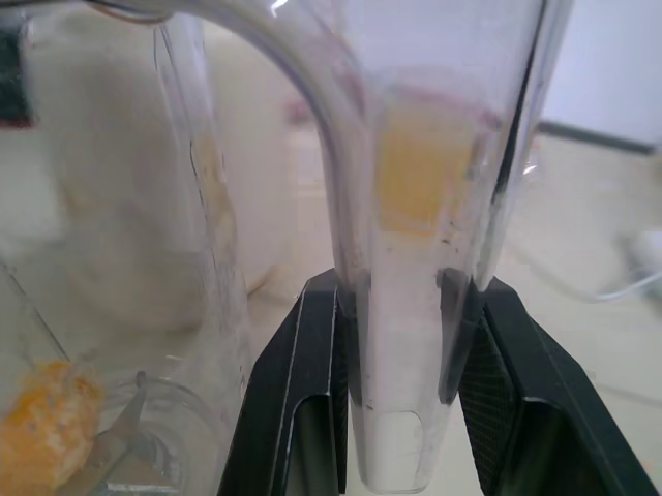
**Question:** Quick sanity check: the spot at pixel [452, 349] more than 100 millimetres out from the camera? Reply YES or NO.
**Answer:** NO

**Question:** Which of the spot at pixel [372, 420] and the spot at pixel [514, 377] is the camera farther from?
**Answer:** Probably the spot at pixel [372, 420].

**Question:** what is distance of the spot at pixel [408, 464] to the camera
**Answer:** I'd say 94 millimetres.

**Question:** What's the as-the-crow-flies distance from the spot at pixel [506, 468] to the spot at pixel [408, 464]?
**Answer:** I'd say 35 millimetres.

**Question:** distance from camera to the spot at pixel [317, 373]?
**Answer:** The spot at pixel [317, 373] sits about 61 millimetres away.

